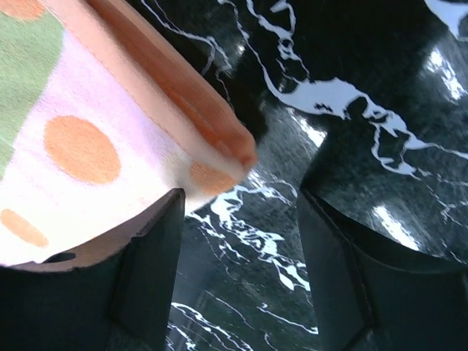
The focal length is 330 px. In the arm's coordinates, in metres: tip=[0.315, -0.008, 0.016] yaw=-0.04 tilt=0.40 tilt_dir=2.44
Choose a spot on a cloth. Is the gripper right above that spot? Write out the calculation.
Cloth: at (87, 133)
Going straight down, the gripper lands at: (246, 182)
Offset right in the picture ≈ -0.078 m
Offset up in the picture ≈ 0.020 m
Picture right, in the arm's axes = (cos(yaw), sin(yaw)) = (cos(-0.04), sin(-0.04)) = (0.999, -0.040)
Picture up, in the arm's axes = (-sin(yaw), cos(yaw)) = (0.040, 0.999)
Move = offset right * picture right + offset up * picture up = -0.078 * (0.999, -0.040) + 0.020 * (0.040, 0.999) = (-0.077, 0.023) m
Goal = tip + move = (0.315, -0.008) + (-0.077, 0.023) = (0.238, 0.015) m
Distance to move = sqrt((-0.077)^2 + 0.023^2) = 0.080 m
Lined up (within 0.02 m)? 0.080 >= 0.02, so no
